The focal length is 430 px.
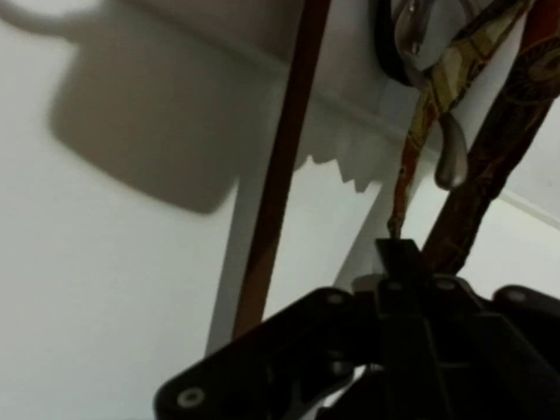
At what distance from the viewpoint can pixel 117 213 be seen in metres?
0.17

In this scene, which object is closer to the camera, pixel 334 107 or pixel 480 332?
pixel 480 332

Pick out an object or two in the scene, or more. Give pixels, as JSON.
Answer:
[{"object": "strap", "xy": [408, 157]}]

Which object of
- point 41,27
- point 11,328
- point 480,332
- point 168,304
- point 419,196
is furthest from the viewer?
point 419,196

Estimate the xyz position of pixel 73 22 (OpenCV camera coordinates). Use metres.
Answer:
(-0.069, -0.063, 0.151)

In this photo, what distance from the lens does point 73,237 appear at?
0.17 m

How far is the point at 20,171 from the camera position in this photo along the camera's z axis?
0.517ft

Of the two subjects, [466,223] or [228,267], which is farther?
[228,267]

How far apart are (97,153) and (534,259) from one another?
1.070ft

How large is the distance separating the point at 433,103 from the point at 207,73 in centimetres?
8.9

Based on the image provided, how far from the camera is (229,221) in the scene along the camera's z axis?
0.20 metres

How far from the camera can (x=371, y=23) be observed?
195 millimetres

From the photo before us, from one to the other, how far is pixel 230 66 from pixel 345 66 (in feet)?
0.17

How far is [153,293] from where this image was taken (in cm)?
18.9

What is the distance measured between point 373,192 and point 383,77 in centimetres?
5.9

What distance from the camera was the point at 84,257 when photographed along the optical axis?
174mm

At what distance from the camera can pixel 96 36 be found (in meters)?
0.15

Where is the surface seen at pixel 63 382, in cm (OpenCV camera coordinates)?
(-8.8, 7.1, 18.3)
